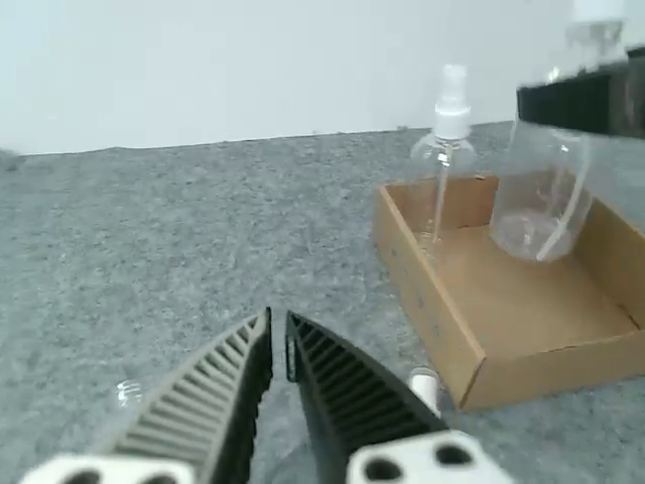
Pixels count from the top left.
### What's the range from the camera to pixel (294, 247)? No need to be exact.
35 centimetres

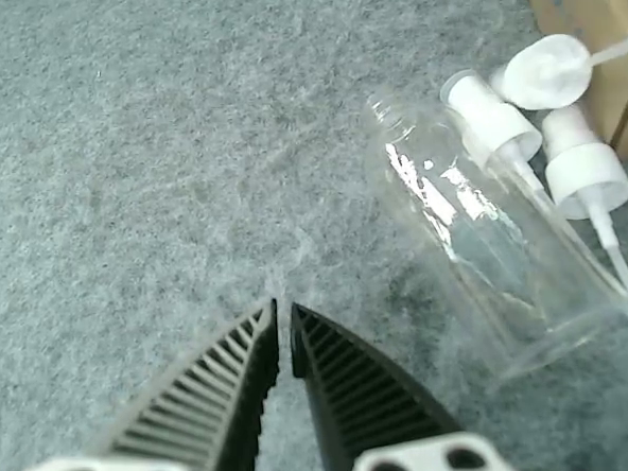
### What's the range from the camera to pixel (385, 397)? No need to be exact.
9 centimetres

